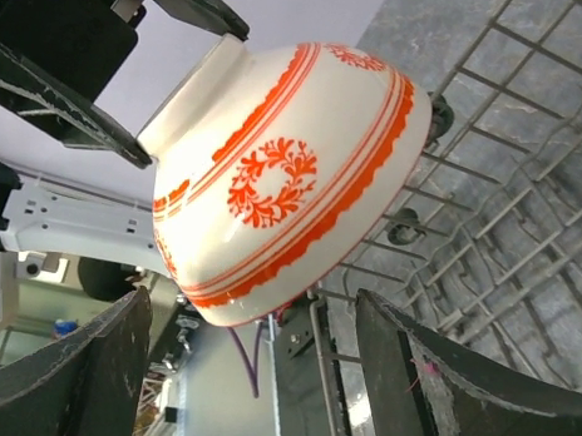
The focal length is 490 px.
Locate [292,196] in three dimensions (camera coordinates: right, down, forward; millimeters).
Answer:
(0, -6, 131)

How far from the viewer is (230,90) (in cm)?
15.1

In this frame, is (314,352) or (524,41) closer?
(524,41)

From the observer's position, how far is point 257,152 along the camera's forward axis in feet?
0.446

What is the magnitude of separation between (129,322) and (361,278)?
39.4cm

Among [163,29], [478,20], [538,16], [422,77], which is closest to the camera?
[538,16]

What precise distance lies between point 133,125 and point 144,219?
316 mm

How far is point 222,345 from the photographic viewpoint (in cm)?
79.2

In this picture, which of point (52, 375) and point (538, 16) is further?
point (538, 16)

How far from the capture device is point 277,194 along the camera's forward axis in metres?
0.132

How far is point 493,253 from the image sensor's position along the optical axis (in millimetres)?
354

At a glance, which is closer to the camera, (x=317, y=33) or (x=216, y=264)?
(x=216, y=264)

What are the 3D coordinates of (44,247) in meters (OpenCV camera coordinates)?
(-0.257, 0.031, 0.494)

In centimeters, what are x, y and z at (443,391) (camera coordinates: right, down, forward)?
(2.5, 2.8, 8.0)

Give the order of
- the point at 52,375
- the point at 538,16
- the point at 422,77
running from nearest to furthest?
the point at 52,375
the point at 538,16
the point at 422,77

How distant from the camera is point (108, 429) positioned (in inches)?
3.98

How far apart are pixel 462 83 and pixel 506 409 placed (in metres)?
0.426

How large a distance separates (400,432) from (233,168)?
3.11 inches

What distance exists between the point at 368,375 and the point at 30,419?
0.089m

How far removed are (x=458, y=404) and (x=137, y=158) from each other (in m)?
0.129

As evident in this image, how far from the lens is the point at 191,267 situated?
0.144m

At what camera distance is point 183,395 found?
0.904 metres

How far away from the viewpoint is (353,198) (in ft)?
0.424
